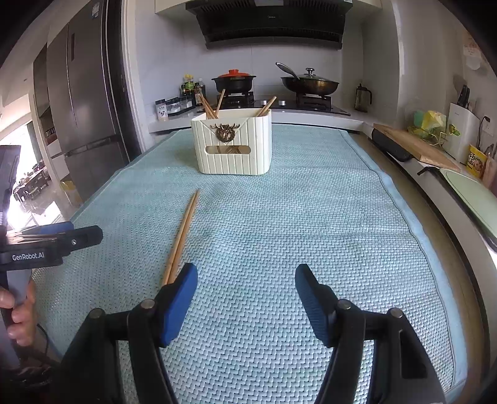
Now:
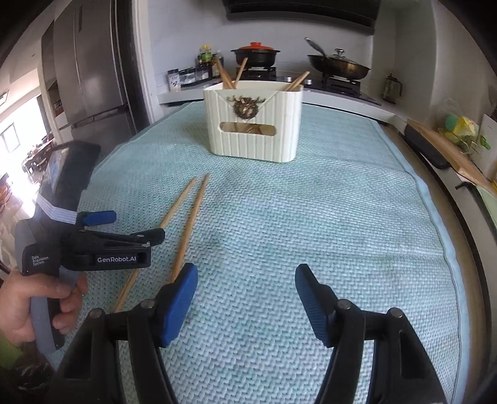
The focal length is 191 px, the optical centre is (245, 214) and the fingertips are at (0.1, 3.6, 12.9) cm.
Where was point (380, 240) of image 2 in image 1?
[342, 223]
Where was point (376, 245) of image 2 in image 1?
[339, 226]
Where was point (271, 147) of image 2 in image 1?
[248, 163]
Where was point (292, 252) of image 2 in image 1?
[267, 236]
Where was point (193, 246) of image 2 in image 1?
[191, 239]
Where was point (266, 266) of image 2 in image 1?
[247, 247]
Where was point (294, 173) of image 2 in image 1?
[268, 182]
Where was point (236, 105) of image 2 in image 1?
[218, 131]
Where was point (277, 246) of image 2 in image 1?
[255, 234]
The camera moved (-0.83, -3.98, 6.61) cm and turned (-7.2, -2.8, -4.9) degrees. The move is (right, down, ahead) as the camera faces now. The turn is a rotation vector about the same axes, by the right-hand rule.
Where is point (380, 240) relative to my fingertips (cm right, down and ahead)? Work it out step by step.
In image 1: (342, 223)
Lens distortion: too large to triangulate
Depth ≈ 19.8 cm
Right of the camera ≈ 17.2 cm
Down from the camera ≈ 3.3 cm
From the fingertips = (right, down, depth) - fingertips = (17.2, 3.3, 19.8) - (0.1, 3.6, 12.9) = (17.1, -0.3, 6.9) cm
Between the fingers? no
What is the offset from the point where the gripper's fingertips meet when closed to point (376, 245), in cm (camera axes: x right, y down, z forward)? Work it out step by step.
In image 1: (339, 226)
Lens distortion: too large to triangulate
Depth ≈ 19.3 cm
Right of the camera ≈ 16.2 cm
Down from the camera ≈ 3.7 cm
From the fingertips = (right, down, depth) - fingertips = (16.2, 3.7, 19.3) - (0.1, 3.6, 12.9) = (16.1, 0.1, 6.4) cm
Between the fingers? no
